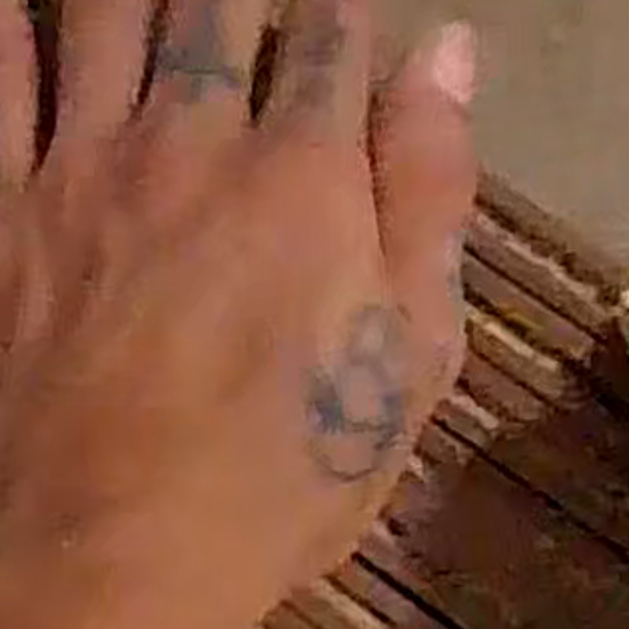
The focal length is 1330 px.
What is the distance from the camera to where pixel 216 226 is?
237 mm

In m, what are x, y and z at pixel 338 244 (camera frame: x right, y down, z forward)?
(0.004, -0.012, 0.234)

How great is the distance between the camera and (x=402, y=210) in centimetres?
24.9

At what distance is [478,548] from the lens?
0.887 ft

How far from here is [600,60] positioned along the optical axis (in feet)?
1.046

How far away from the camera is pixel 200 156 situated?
241 millimetres

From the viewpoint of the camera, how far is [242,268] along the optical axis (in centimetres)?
23.4

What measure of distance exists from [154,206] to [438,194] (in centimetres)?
5.3

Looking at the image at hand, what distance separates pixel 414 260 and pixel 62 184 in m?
0.066

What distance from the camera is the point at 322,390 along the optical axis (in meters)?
0.229

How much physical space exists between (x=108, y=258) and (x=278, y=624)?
8.7 centimetres

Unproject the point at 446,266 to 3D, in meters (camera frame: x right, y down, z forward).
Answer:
(0.024, -0.009, 0.247)

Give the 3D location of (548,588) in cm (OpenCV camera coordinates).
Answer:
(4.7, 5.5, 26.8)

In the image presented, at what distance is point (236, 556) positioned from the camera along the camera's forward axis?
23.2 centimetres

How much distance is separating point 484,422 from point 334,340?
0.053 m

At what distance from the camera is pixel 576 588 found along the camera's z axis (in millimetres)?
268
